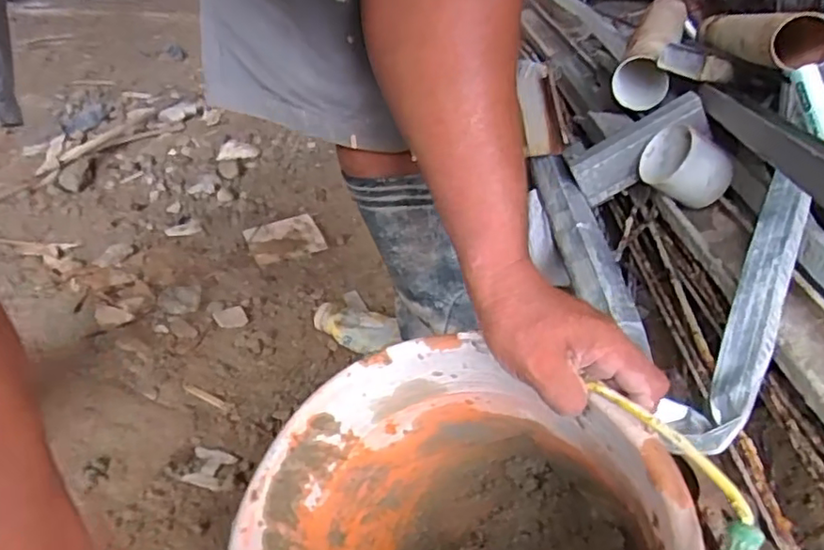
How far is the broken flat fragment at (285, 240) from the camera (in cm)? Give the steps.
Edges: (249, 251), (321, 230)
Actual span ~ 12.3 cm
Apparent span = sqrt((321 - 249)**2 + (251 - 230)**2) = 75 px
Focal length ~ 610 px
Distance = focal length * actual span / apparent span = 610 * 12.3 / 75 = 100.0 cm
